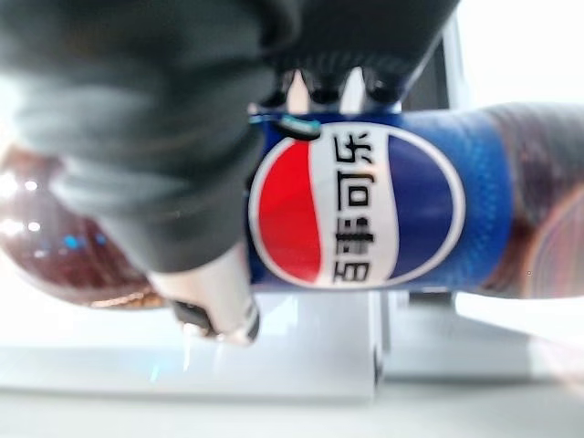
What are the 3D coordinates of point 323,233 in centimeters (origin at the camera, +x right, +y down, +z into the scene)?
(1.6, 0.0, 10.4)

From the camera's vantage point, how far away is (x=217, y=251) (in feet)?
0.26

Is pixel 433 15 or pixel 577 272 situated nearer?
pixel 433 15

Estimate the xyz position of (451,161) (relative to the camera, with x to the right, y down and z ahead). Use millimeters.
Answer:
(60, -25, 101)

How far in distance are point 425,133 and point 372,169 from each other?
25 mm

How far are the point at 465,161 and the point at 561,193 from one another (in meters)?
0.04

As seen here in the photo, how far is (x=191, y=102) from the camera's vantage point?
0.05m

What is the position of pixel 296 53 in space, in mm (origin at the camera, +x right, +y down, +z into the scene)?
(4, -39, 63)

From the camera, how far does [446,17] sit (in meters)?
0.06

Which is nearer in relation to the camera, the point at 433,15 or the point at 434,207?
the point at 433,15

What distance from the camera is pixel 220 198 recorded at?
0.07m

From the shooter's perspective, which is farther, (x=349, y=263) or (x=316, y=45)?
(x=349, y=263)

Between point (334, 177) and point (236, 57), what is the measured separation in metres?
0.05

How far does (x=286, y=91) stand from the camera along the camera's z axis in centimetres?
11.7

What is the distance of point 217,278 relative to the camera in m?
0.09

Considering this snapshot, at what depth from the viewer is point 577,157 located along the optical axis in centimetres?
10.3

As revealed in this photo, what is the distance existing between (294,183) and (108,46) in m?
0.07

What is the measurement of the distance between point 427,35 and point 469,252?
0.08m

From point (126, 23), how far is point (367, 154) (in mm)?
83

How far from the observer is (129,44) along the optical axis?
0.04m

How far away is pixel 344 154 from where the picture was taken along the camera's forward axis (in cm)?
10.3
